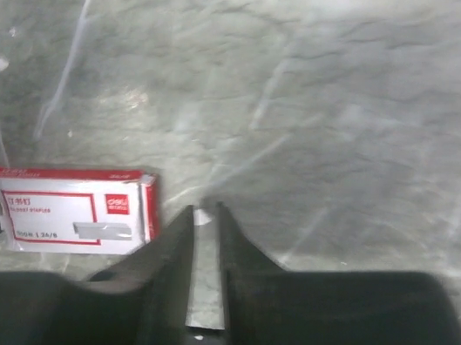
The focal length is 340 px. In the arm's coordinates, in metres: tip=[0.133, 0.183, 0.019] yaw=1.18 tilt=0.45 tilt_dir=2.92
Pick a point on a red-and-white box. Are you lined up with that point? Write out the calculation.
Red-and-white box: at (56, 211)
Going straight down, the gripper lands at: (208, 202)
Gap right in the image ≈ -0.067 m
Gap up in the image ≈ -0.001 m
Image right, in the arm's axes = (cos(yaw), sin(yaw)) = (cos(1.18), sin(1.18)) = (0.381, 0.925)
Image up, in the arm's axes = (-sin(yaw), cos(yaw)) = (-0.925, 0.381)
Move = gap right × image right + gap up × image up = -0.067 × (0.381, 0.925) + (-0.001) × (-0.925, 0.381) = (-0.025, -0.062) m
Goal = tip + move = (0.133, 0.183) + (-0.025, -0.062) = (0.108, 0.121) m
Distance to move = √((-0.025)² + (-0.062)²) = 0.067 m
Lined up (within 0.02 m)? 0.067 ≥ 0.02, so no
